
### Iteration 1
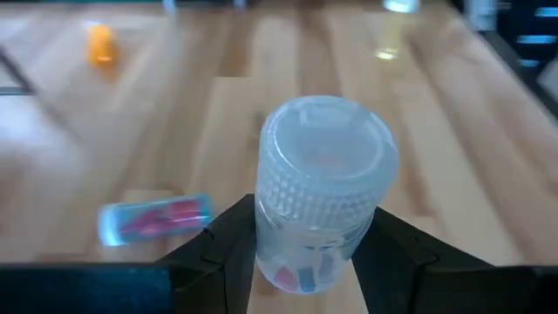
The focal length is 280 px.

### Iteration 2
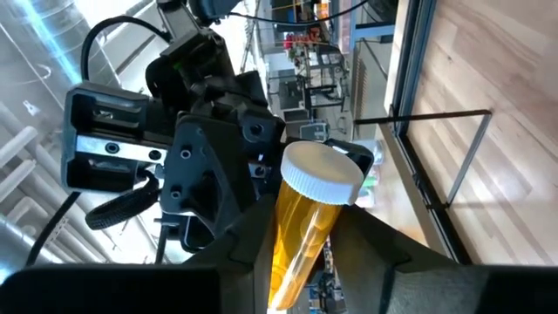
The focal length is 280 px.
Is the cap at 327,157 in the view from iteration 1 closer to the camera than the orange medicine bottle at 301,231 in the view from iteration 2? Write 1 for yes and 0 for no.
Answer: 1
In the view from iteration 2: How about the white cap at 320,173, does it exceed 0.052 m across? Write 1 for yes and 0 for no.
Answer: 0
